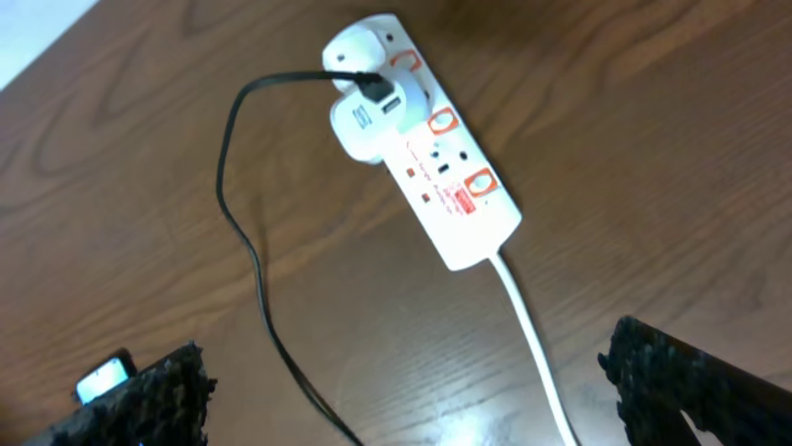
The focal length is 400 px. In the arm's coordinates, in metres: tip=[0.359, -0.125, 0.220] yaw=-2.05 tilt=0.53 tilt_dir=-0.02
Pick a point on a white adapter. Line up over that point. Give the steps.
White adapter: pixel (405, 130)
Going straight down, the gripper lands at: (467, 277)
Gap right in the picture: about -0.038 m
Gap up in the picture: about 0.105 m
Picture right, in the arm's axes = (cos(yaw), sin(yaw)) = (cos(-2.05), sin(-2.05)) = (-0.461, -0.887)
Picture up, in the arm's axes = (-sin(yaw), cos(yaw)) = (0.887, -0.461)
Move = gap right * picture right + gap up * picture up = -0.038 * (-0.461, -0.887) + 0.105 * (0.887, -0.461) = (0.111, -0.015) m
New position = tip + move = (0.359, -0.125) + (0.111, -0.015) = (0.470, -0.140) m
Distance to move = sqrt(0.111^2 + (-0.015)^2) = 0.112 m
Lined up before moving (within 0.02 m)? 0.112 >= 0.02, so no
